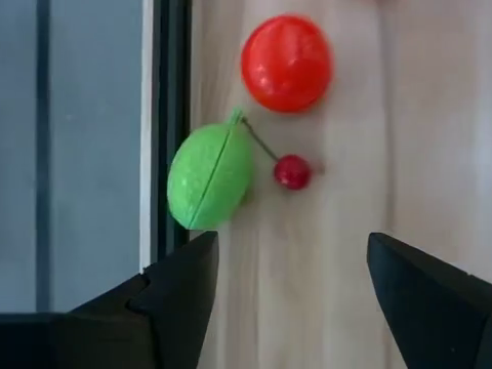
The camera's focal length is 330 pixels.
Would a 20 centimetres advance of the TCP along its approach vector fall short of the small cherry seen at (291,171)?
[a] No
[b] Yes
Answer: a
